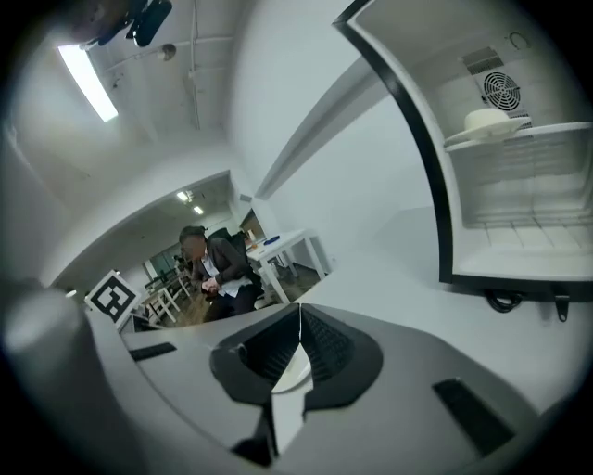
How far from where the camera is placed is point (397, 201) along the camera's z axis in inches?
26.71

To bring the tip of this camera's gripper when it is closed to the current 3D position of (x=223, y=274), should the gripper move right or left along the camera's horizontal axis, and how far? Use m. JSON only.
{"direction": "left", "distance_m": 0.607}

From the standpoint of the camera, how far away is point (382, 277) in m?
0.309

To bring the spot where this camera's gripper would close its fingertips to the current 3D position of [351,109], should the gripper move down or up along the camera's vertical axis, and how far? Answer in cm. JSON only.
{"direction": "up", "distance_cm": 75.5}

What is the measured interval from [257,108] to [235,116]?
2.360 feet

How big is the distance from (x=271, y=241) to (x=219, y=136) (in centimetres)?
223.9

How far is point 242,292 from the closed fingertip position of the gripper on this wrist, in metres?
1.152

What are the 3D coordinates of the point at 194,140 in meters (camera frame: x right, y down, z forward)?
(-1.875, -1.657, 1.797)

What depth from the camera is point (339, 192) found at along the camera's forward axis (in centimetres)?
99.7

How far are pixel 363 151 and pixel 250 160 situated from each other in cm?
151.4

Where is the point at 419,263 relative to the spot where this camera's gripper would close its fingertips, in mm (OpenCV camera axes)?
(292, 15, 173)

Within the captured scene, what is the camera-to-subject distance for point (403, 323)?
18.1 cm

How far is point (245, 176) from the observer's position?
2.197 m

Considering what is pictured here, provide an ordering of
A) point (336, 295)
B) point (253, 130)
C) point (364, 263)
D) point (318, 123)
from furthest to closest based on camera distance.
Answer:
point (253, 130) → point (318, 123) → point (364, 263) → point (336, 295)

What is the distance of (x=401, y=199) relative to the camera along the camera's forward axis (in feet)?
2.138

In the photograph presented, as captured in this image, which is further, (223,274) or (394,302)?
(223,274)

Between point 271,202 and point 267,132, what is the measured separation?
113.6 centimetres

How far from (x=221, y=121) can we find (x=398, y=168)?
2861 mm

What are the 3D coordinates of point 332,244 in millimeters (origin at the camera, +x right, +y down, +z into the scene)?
(300, 85, 1374)

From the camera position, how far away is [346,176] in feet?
2.874

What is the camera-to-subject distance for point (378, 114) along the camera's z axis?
0.512 m

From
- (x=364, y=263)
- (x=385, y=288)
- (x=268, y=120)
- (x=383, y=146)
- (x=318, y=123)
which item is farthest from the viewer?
(x=268, y=120)

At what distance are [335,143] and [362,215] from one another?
0.518 metres

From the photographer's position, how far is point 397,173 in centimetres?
60.3

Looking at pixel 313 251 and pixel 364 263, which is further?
pixel 313 251

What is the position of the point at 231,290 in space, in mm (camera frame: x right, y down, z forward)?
(-585, 454, 1043)
